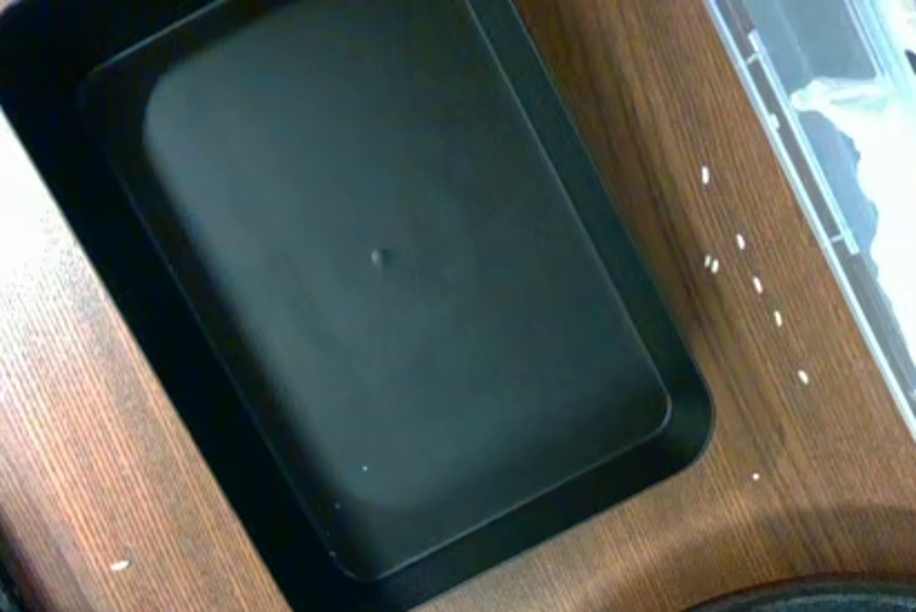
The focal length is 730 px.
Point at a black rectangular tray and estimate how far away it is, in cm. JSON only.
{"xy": [312, 159], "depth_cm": 30.8}
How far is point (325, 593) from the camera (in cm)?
30.9
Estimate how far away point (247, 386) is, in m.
0.315
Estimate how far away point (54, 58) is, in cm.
28.9
